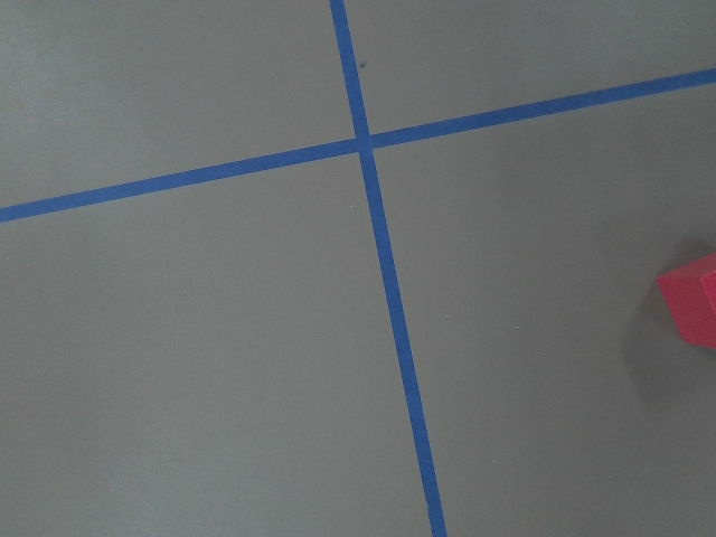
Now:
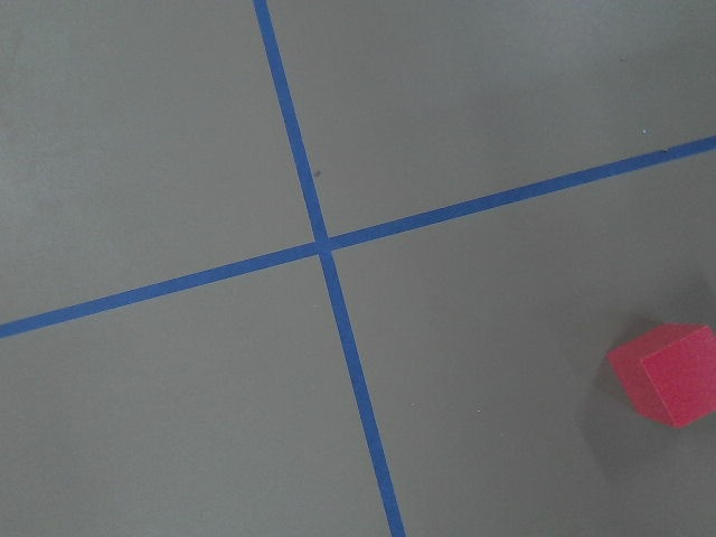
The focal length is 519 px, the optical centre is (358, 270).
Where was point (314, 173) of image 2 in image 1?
[360, 64]
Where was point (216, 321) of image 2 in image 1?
[245, 216]
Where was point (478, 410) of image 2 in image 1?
[515, 326]
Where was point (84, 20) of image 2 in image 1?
out of view
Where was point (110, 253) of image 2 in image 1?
[136, 136]
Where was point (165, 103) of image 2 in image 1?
out of view
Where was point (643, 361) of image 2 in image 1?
[703, 279]
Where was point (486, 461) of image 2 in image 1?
[519, 379]
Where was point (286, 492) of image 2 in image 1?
[309, 397]
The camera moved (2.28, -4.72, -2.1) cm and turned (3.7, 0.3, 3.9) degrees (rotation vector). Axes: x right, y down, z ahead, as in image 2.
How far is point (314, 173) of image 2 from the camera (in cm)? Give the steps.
Same point in image 1: (360, 64)
Lens distortion: small
With the camera's turn undone = (360, 64) rotated by (-3.7, -0.3, -3.9) degrees = (345, 102)
Disparity in y = 102 - 173 = -71 px
Pixels from centre = 102 - 270 = -168 px
Depth = (focal length * move down - pixels from centre * move ahead) / disparity = (519 * (-4.72) - (-168) * (-2.1)) / (-71) = (-2449.68 - 352.8) / (-71) = -2802.48 / (-71) = 39.5 cm
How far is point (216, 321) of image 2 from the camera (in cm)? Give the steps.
Same point in image 1: (245, 216)
Lens distortion: small
With the camera's turn undone = (245, 216) rotated by (-3.7, -0.3, -3.9) degrees = (240, 257)
Disparity in y = 257 - 321 = -64 px
Pixels from centre = 257 - 270 = -13 px
Depth = (focal length * move down - pixels from centre * move ahead) / disparity = (519 * (-4.72) - (-13) * (-2.1)) / (-64) = (-2449.68 - 27.3) / (-64) = -2476.98 / (-64) = 38.7 cm
